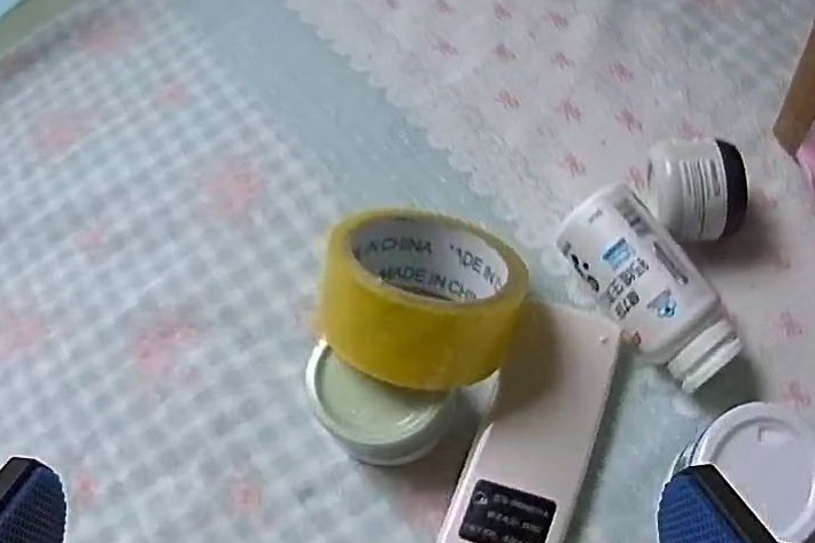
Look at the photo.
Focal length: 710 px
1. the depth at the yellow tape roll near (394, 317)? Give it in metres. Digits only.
0.299
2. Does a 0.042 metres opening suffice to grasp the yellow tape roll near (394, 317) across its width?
no
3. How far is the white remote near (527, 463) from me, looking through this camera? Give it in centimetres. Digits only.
31.7
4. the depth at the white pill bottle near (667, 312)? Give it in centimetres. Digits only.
31.2
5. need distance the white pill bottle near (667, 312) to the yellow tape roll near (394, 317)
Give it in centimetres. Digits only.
13.0
